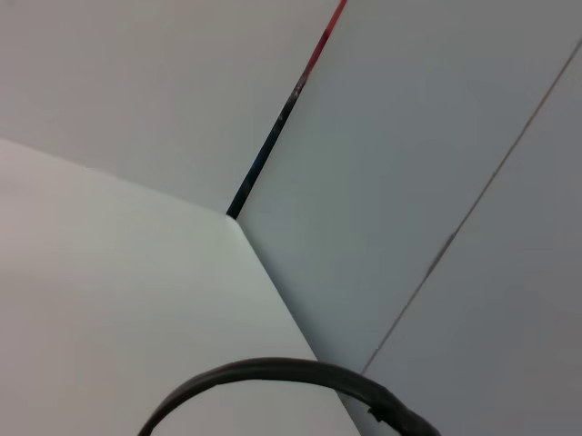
Say the depth of the spot at pixel column 174, row 31. I need it in cm. Leave out the unit. 70
Is the spot at pixel column 436, row 94 or is the spot at pixel column 65, row 381 the farther one from the camera? spot at pixel column 436, row 94
How far does the spot at pixel column 157, row 208 lie from the point of view of this shot? I need it in cm. Leave out the unit. 75
Say how far the spot at pixel column 174, row 31 is from the spot at pixel column 275, row 128. I need it in cm. Leave out the unit. 20
Calculate the distance from the spot at pixel column 326, row 176 to the spot at pixel column 65, row 381. I need it in cm. Leave out the unit. 41
From the camera, how far is the spot at pixel column 556, row 48? I need it in cm. Leave out the unit. 47
Depth reading at the spot at pixel column 326, row 176? I need it in cm. Leave out the unit. 70
What's the as-the-crow-flies distance from the spot at pixel column 436, row 94 to the spot at pixel column 157, row 208? I need it in cm. Leave out the unit. 39
